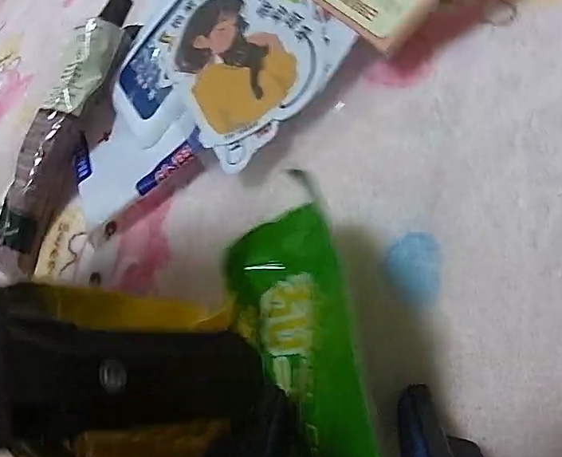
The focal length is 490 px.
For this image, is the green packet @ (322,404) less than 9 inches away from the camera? Yes.
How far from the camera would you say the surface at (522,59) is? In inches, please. 4.9 inches.
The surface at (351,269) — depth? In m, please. 0.123 meters.
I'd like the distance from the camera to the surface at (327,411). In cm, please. 10.1 centimeters.
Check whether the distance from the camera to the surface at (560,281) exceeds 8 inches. No.
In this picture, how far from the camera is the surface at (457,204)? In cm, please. 11.6 centimeters.
